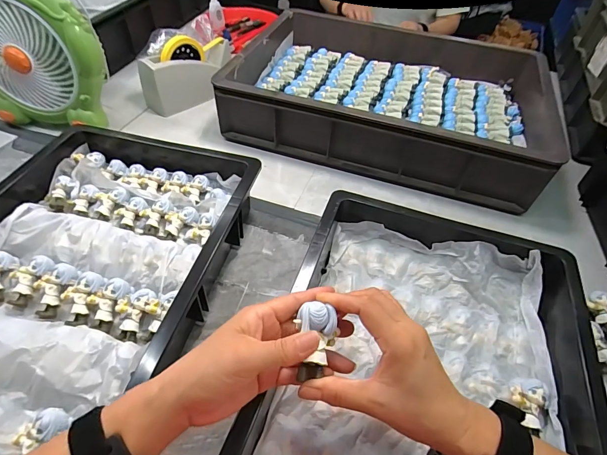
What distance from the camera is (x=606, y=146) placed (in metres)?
0.546

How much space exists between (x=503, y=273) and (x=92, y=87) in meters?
0.671

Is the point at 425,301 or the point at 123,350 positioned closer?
the point at 123,350

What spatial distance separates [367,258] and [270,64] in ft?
1.590

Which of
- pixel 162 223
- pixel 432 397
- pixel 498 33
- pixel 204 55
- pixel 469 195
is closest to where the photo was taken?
pixel 432 397

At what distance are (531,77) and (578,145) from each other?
0.151 metres

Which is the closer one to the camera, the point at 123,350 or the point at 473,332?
the point at 123,350

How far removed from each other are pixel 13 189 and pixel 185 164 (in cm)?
21.5

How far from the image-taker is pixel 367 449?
32.3 cm

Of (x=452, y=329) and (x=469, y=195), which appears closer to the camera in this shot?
(x=452, y=329)

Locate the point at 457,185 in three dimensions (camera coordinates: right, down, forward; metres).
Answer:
(0.247, -0.066, 0.569)

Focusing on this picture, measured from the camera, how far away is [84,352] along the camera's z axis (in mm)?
335

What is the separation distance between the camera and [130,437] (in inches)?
8.62

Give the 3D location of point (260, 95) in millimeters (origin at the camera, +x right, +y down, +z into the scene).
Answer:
(-67, -207, 563)

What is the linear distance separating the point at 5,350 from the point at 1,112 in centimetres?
48.6

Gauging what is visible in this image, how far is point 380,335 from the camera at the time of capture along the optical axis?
0.258 meters

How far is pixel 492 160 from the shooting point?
0.527m

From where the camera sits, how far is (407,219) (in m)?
0.469

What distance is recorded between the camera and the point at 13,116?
618mm

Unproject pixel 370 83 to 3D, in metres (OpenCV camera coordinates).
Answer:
(0.134, -0.284, 0.707)

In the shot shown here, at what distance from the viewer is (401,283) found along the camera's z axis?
453 mm

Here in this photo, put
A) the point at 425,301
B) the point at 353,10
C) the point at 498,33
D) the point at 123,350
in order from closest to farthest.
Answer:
1. the point at 123,350
2. the point at 425,301
3. the point at 353,10
4. the point at 498,33

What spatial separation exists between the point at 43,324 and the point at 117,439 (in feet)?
0.678
